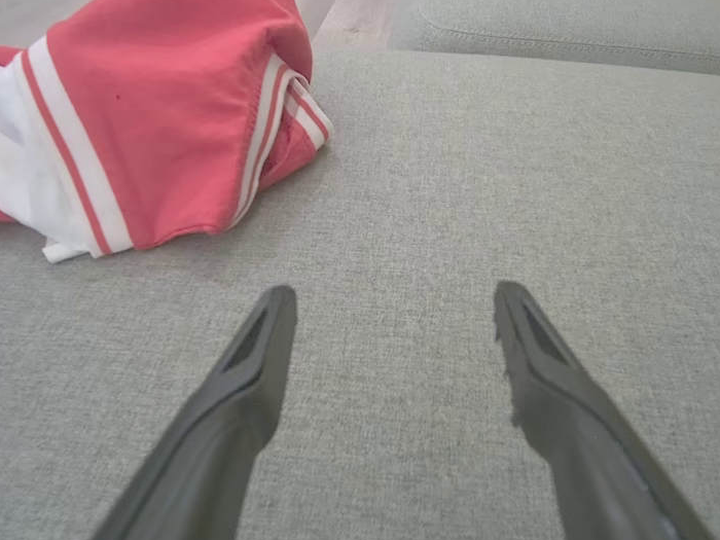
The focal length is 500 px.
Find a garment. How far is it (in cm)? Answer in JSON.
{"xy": [111, 137], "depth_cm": 19.5}
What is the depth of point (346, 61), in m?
0.383
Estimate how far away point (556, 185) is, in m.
0.253
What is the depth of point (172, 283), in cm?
20.3
